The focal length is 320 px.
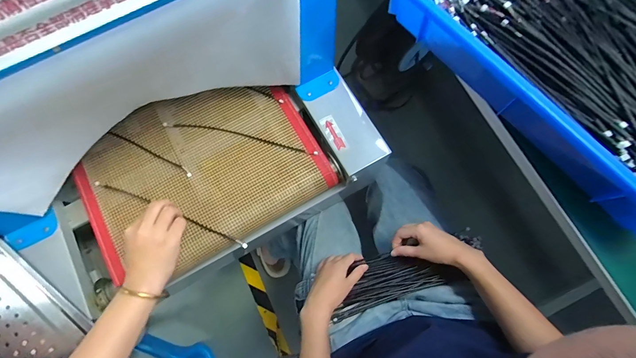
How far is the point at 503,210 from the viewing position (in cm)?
100.4

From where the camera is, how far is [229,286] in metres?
1.049

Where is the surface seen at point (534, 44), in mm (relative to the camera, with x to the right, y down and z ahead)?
(271, -168, 402)

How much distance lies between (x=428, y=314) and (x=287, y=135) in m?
0.388

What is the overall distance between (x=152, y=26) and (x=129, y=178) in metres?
0.264

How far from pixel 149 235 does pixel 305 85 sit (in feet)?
1.121

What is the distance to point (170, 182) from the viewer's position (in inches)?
21.31

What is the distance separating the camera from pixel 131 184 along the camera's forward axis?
0.540 metres

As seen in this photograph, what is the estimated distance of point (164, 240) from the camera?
45.4cm

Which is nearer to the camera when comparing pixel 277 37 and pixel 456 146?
pixel 277 37

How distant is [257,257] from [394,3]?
33.32 inches

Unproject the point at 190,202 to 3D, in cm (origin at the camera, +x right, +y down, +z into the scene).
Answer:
(-21.0, 3.9, 52.9)

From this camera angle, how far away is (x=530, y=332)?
17.38 inches

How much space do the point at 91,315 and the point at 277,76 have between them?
46.1 centimetres

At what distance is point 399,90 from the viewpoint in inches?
45.17

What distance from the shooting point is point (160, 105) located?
0.588 metres

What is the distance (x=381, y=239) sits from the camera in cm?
65.6

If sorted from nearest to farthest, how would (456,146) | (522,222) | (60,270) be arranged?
(60,270), (522,222), (456,146)

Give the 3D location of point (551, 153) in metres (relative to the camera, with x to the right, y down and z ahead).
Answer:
(0.290, -0.032, 0.399)

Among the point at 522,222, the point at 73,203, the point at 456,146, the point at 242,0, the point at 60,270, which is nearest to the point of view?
the point at 242,0

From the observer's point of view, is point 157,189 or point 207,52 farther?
point 157,189

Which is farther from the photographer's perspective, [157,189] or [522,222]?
[522,222]

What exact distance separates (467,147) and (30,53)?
106.4 centimetres
